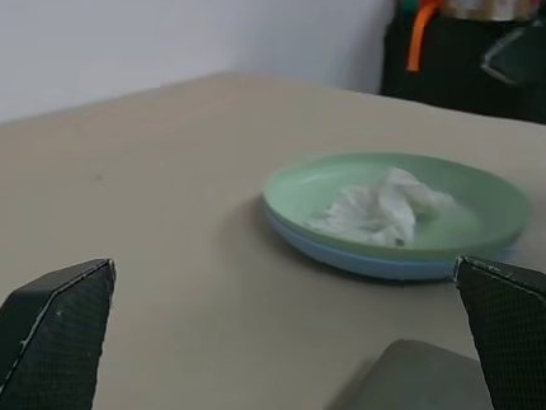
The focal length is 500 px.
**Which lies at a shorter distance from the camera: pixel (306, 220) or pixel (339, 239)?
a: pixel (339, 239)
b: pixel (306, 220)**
a: pixel (339, 239)

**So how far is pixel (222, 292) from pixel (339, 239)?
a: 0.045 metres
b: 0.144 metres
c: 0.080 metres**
c: 0.080 metres

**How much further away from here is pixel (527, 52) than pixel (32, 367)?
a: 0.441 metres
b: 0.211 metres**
b: 0.211 metres

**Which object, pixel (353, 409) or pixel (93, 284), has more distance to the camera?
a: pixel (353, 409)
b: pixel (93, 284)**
a: pixel (353, 409)

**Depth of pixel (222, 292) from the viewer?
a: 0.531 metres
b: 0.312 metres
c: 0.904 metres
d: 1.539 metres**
b: 0.312 metres

